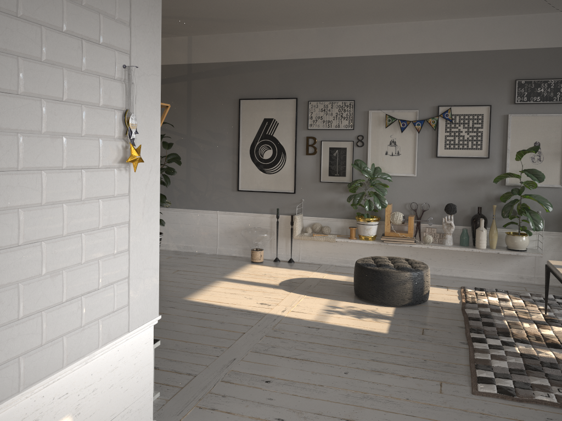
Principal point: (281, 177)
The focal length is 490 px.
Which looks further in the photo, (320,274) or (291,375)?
(320,274)

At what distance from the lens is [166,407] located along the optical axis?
8.63ft

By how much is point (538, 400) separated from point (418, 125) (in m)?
3.54

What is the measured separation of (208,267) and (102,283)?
401 cm

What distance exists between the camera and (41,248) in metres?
1.64

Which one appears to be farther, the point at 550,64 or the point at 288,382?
the point at 550,64

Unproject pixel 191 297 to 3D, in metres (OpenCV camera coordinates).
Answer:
(-0.85, 1.15, 4.65)

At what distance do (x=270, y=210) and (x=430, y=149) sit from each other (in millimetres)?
2171

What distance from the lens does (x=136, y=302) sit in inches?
84.9

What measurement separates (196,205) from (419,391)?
4473mm

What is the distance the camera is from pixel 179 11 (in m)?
5.56

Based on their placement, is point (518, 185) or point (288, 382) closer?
point (288, 382)

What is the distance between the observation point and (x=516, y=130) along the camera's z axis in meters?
5.44

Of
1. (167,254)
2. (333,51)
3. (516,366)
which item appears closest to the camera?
(516,366)

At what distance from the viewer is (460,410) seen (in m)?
2.67

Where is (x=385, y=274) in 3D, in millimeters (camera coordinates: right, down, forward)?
(956, 893, 4464)

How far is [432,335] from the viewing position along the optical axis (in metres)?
3.79

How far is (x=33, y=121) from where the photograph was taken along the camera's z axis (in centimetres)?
158

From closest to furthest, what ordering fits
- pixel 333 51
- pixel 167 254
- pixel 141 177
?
pixel 141 177
pixel 333 51
pixel 167 254

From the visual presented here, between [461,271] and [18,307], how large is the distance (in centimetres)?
513

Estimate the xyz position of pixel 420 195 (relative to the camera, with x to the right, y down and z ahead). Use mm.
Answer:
(1674, 217, 5819)

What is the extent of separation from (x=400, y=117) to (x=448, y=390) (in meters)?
3.58

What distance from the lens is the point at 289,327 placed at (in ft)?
12.8
